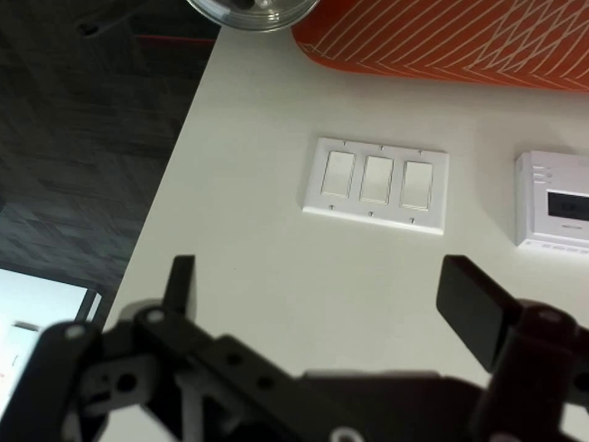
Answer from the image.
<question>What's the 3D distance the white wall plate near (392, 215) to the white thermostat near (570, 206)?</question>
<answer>0.184m.</answer>
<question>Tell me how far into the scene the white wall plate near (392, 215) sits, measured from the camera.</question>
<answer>0.527m.</answer>
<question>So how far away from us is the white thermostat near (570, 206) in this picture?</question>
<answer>0.489m.</answer>
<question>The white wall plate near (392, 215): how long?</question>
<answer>0.163m.</answer>
